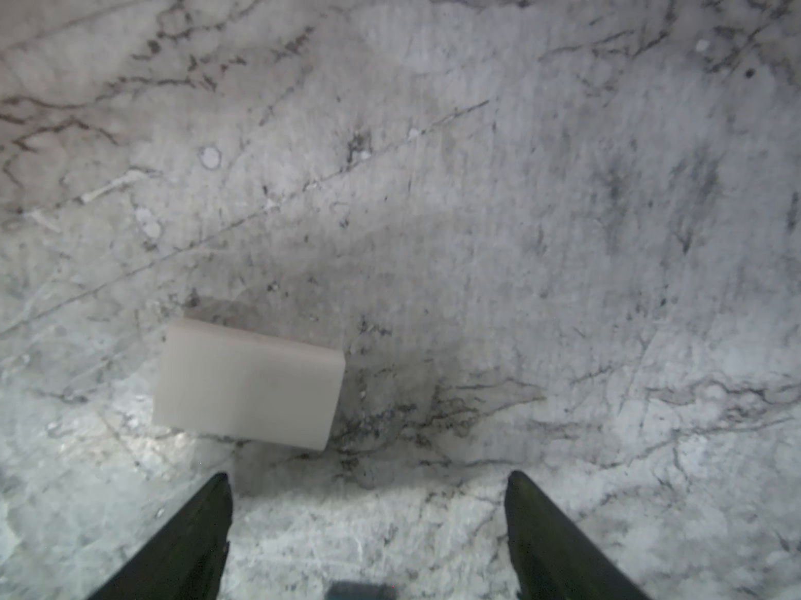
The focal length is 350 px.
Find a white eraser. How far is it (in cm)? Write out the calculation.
Location: (244, 384)
Endpoints: (161, 369), (336, 403)
Size in pixels = √((336 - 161)² + (403 - 369)²) = 178 px
True size ≈ 4.4 cm
Distance = focal length × true size / size in pixels = 350 × 4.4 / 178 = 8.7 cm
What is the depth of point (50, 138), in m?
0.08
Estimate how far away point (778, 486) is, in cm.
14.2
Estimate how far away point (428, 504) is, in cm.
11.5
